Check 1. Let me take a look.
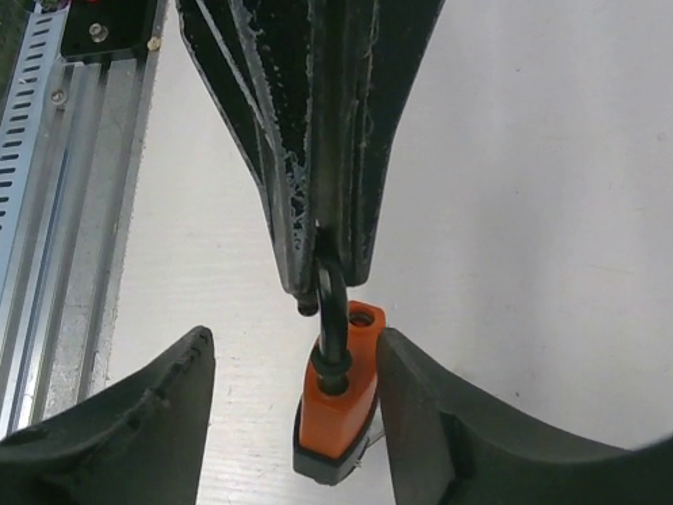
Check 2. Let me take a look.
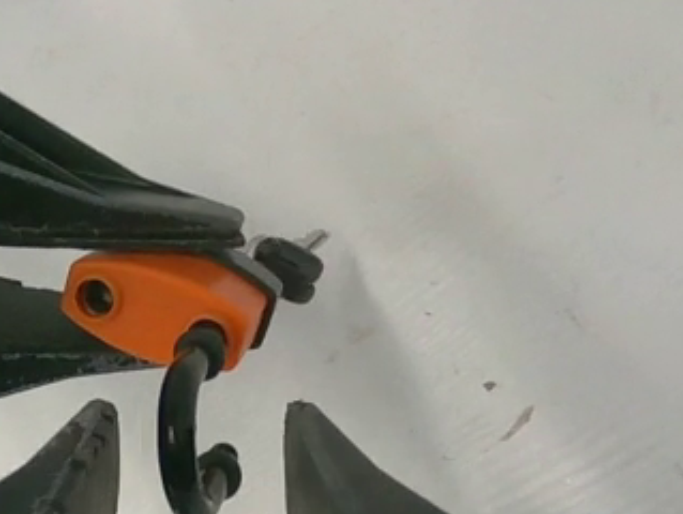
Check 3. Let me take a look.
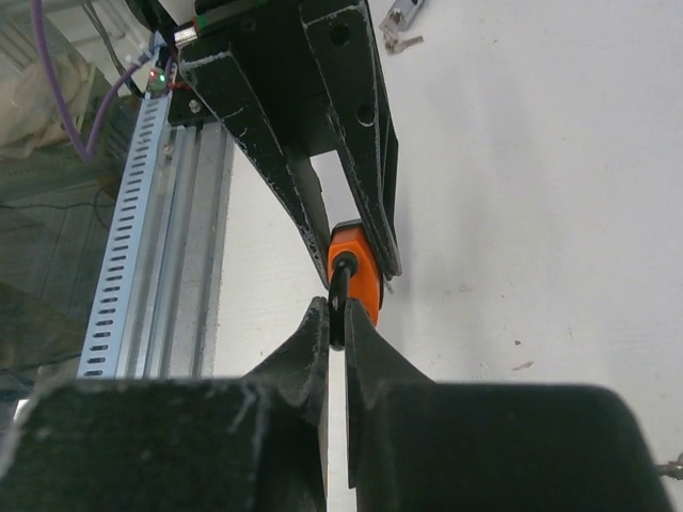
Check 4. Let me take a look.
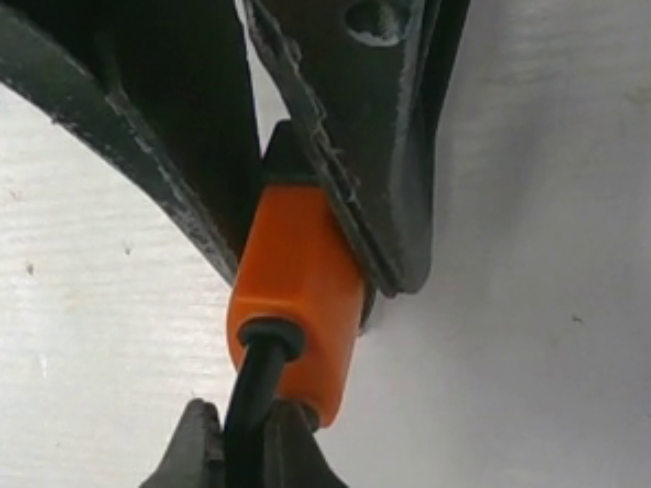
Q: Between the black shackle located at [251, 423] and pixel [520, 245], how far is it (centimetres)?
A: Somewhere around 8.8 cm.
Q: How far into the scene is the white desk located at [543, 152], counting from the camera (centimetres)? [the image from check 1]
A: Looks like 29.7 cm.
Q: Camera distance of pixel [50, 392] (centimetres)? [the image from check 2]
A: It's roughly 36.2 cm from the lens.
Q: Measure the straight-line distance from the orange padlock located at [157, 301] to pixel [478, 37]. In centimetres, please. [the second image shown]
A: Roughly 22.0 cm in a straight line.
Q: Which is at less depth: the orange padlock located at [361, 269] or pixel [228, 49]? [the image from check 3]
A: Pixel [228, 49] is nearer.
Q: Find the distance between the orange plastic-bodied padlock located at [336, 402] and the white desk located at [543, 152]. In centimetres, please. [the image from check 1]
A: Straight line: 21.5 cm.
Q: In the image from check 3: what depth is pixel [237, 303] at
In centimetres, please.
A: Looks like 34.9 cm.
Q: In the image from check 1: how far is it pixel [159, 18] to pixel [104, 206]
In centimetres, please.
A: About 14.8 cm apart.
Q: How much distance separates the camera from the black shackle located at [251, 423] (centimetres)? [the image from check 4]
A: The camera is 12.6 cm from the black shackle located at [251, 423].
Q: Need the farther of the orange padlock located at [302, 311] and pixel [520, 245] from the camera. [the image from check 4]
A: It would be pixel [520, 245].
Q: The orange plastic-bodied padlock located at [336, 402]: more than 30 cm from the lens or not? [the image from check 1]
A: nope
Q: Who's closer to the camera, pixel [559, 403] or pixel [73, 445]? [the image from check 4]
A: Closer: pixel [559, 403]
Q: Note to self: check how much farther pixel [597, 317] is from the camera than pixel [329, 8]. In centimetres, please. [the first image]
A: About 17.3 cm.
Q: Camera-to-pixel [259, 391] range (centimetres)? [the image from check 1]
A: About 28.1 cm.
